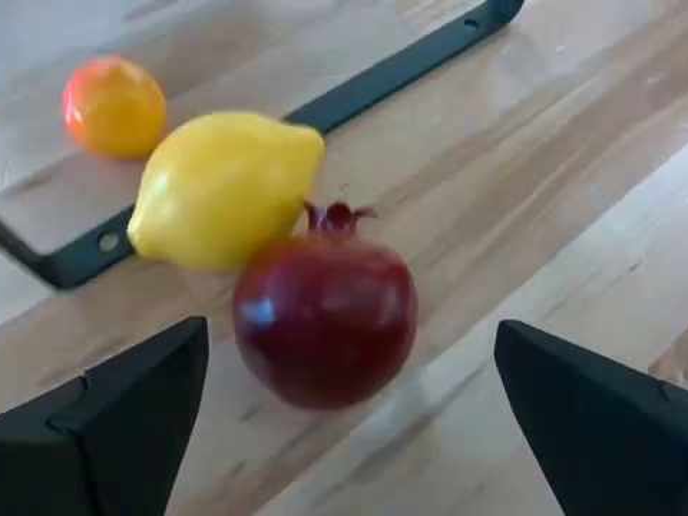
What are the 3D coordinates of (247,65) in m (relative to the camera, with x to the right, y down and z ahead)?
(-0.038, -0.076, 0.181)

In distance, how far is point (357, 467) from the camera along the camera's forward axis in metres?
0.132

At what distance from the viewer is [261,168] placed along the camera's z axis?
12.5 cm

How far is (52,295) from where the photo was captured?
13.7cm

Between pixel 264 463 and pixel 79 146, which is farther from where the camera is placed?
pixel 79 146

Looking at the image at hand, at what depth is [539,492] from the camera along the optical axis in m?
0.137

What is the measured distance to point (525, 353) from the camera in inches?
3.67

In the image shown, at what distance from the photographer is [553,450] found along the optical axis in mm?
86

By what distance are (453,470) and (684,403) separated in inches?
3.14

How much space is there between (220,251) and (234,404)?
4.5 cm

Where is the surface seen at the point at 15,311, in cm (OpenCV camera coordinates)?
(-10.1, 1.6, 13.3)

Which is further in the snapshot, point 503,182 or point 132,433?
point 503,182

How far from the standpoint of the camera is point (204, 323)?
0.103 metres

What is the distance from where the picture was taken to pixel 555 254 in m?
0.167

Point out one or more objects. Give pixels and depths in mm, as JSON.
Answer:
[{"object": "red fruit", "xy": [326, 316], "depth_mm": 108}]

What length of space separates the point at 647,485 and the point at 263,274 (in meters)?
0.084

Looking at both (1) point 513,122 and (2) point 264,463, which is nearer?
(2) point 264,463

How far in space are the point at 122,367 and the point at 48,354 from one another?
7.7 cm
